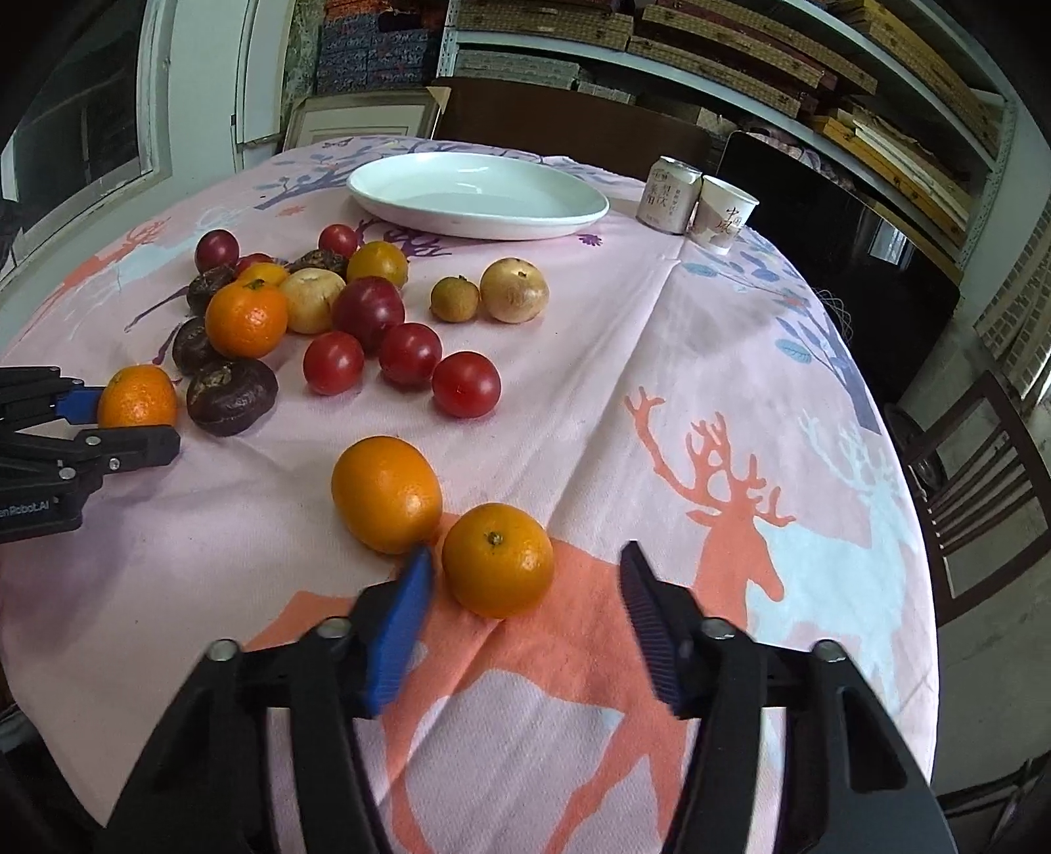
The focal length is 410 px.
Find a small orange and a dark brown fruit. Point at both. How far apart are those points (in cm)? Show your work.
Small orange: pixel (498, 556), depth: about 10.8 cm
Dark brown fruit: pixel (228, 395), depth: about 13.8 cm
Offset in the image plane: about 13.1 cm
Depth offset = 13.8 - 10.8 = 3.0 cm
Total distance = sqrt(offset in the image plane^2 + depth offset^2) = sqrt(13.1^2 + 3.0^2) = 13.4 cm
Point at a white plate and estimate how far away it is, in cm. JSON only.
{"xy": [483, 197], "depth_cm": 36.5}
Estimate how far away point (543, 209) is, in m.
0.363
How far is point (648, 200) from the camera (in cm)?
39.8
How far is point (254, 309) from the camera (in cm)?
14.9
